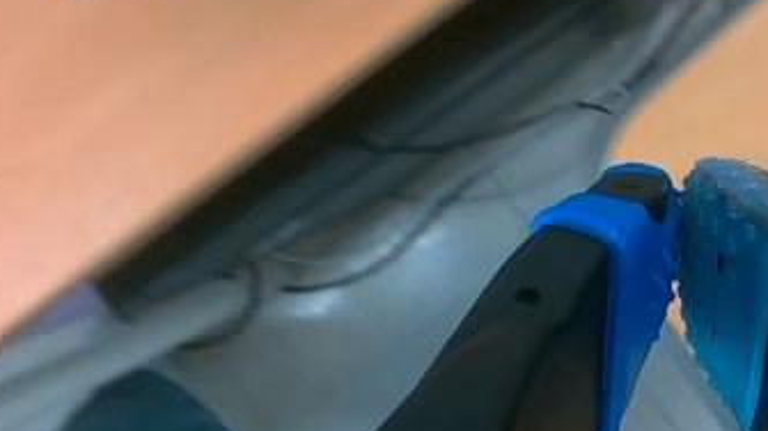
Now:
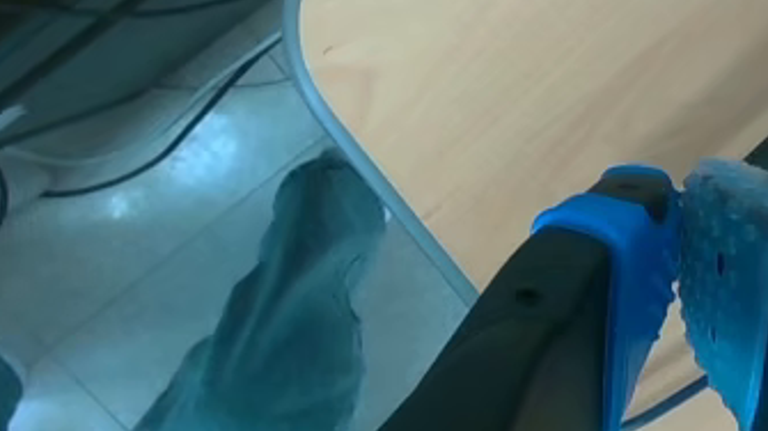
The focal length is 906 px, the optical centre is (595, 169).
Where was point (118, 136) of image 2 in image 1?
[350, 240]
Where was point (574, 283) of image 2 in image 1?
on the gripper
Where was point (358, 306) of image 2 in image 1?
hidden
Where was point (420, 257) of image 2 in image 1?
hidden
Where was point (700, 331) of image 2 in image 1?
on the gripper
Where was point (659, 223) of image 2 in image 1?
on the gripper
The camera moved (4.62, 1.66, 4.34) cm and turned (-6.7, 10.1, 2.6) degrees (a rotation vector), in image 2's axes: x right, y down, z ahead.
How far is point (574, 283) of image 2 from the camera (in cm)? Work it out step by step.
In image 1: it moves with the camera, so can't triangulate
Depth ≈ 9.4 cm
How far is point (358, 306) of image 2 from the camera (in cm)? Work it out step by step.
In image 1: hidden, so can't triangulate
Depth ≈ 107.7 cm
